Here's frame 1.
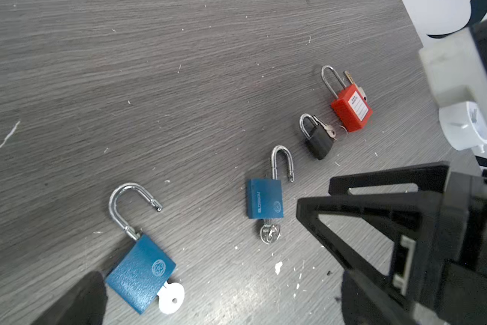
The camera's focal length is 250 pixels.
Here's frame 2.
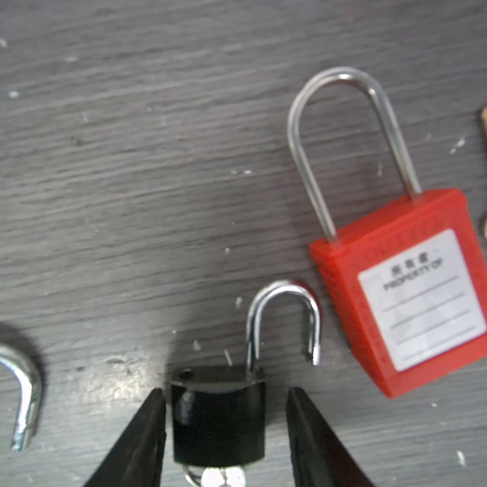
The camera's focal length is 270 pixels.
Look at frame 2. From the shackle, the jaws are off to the left as seen in the photo.
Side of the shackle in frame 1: left.
